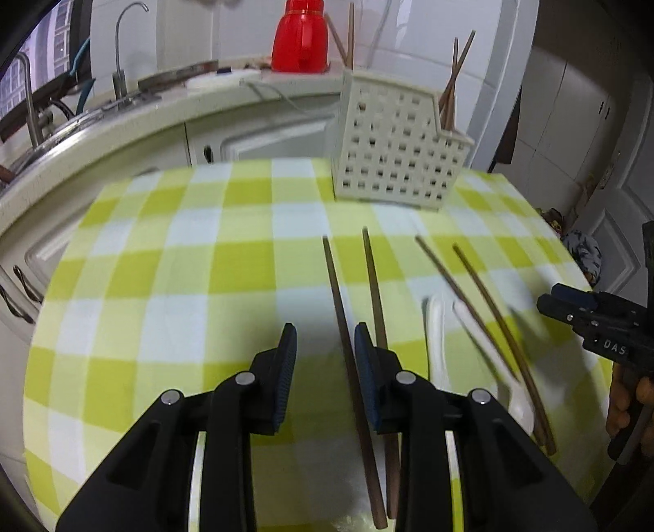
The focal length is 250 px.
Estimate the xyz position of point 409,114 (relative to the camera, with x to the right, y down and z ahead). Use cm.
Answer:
(8.0, -14.9, 20.0)

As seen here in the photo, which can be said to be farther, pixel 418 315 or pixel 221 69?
pixel 221 69

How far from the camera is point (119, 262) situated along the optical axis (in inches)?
7.61

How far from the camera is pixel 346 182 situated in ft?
0.882

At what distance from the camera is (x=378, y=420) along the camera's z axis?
64 millimetres

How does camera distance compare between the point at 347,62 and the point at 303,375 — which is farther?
the point at 347,62

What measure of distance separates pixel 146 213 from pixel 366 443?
31.7 centimetres

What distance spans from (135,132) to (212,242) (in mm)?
251

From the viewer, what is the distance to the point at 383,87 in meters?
0.180

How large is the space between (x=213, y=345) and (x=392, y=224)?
8.43 inches

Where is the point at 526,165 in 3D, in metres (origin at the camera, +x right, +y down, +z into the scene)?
(1.703, -0.878, 1.496)

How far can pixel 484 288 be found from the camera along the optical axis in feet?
0.734

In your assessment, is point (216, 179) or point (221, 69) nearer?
point (216, 179)

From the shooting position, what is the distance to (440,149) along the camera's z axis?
0.229m

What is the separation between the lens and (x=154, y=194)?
26.6 cm

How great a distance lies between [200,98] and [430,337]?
44.7 centimetres

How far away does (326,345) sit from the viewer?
0.173 meters

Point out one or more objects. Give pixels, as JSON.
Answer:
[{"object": "kitchen counter", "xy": [102, 135]}]
